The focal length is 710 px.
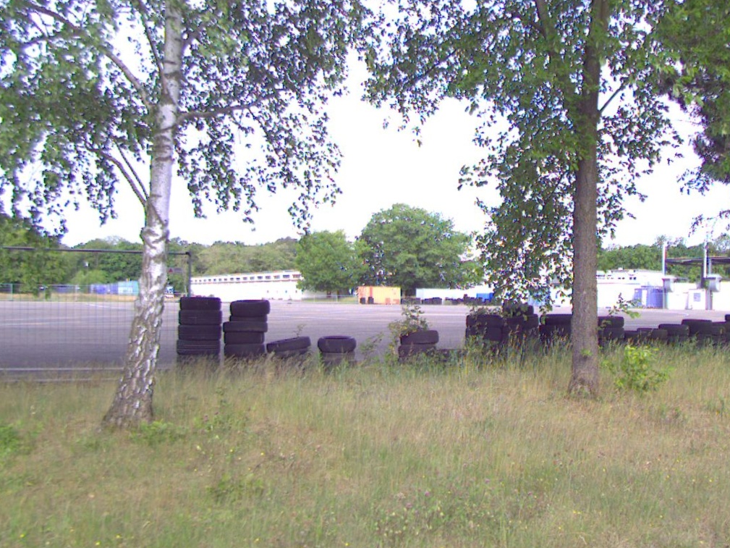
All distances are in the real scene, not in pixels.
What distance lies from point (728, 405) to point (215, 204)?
593cm

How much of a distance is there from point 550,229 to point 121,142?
5.65 metres

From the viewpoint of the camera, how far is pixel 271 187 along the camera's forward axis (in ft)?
30.6

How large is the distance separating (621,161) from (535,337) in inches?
126

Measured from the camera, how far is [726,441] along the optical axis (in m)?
5.93

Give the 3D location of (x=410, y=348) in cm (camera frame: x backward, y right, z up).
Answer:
(-1116, 73, -113)

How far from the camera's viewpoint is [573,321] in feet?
25.9

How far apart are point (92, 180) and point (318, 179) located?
2.57 metres

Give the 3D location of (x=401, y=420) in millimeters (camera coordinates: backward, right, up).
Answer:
(-6384, 338, -1267)

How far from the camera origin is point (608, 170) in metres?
9.22

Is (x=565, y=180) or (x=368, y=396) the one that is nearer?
(x=368, y=396)

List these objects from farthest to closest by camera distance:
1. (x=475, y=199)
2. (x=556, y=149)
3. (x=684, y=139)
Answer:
1. (x=475, y=199)
2. (x=684, y=139)
3. (x=556, y=149)

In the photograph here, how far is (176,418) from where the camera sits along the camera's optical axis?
6.61 meters

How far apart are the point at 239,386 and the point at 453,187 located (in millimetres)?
3391

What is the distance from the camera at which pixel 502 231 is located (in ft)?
38.3

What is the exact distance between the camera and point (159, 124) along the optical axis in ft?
21.6

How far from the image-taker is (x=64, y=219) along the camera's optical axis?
7.96 meters

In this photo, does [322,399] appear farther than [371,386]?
No

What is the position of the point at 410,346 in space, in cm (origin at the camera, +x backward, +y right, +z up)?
(-1118, 73, -110)

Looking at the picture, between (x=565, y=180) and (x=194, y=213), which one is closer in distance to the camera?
(x=194, y=213)

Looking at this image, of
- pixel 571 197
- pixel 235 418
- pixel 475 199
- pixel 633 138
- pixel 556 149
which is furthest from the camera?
pixel 475 199

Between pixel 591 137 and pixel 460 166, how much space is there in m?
1.66

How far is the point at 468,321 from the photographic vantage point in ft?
38.7
